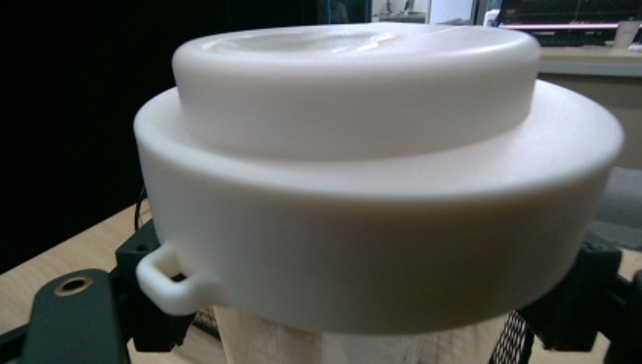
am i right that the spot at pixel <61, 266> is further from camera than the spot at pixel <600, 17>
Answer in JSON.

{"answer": false}

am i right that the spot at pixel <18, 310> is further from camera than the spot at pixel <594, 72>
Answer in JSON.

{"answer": false}

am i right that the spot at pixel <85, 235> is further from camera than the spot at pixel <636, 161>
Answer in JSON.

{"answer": false}

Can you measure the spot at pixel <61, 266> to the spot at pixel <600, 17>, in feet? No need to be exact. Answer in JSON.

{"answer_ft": 7}

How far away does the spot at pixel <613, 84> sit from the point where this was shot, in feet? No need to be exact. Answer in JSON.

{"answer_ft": 4}

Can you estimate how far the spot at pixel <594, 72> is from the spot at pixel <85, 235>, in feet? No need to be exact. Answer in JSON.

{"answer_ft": 6}

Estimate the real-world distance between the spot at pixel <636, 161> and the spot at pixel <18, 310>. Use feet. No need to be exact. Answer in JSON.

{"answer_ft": 6}

